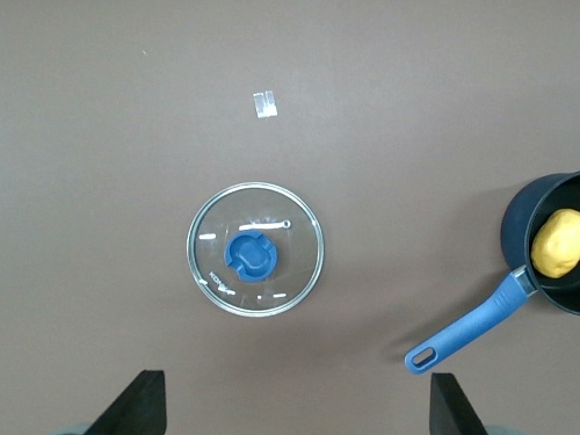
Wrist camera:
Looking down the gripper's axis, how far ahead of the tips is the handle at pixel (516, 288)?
Around 34.0 cm forward.
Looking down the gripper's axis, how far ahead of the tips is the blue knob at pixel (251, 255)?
Around 35.7 cm forward.
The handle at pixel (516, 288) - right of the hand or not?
yes
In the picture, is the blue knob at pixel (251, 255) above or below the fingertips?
The blue knob at pixel (251, 255) appears above the fingertips in the picture.
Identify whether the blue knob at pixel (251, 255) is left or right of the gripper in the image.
Left, judging by the image.
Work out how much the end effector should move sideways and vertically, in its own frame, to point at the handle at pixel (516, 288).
It's 22.3 cm right and 5.5 cm down in the gripper's frame.
